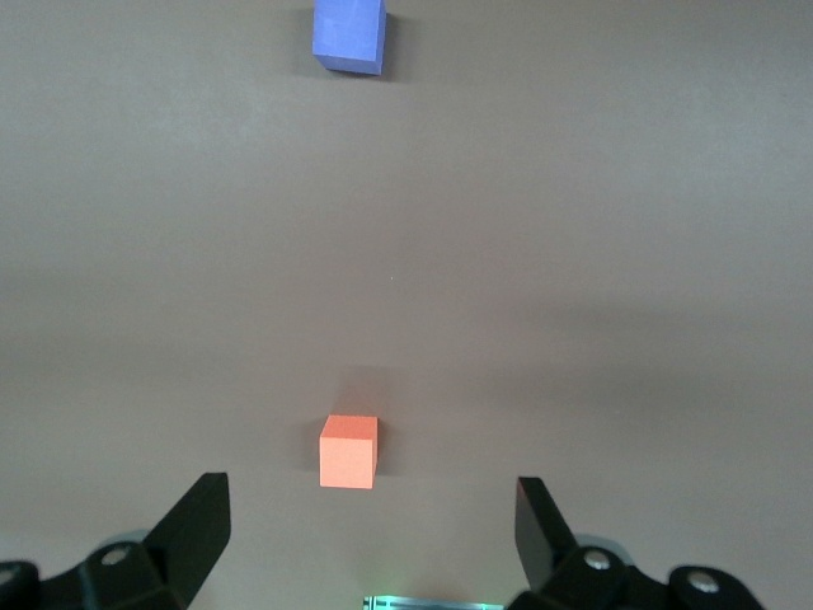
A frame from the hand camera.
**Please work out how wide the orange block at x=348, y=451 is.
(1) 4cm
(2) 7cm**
2

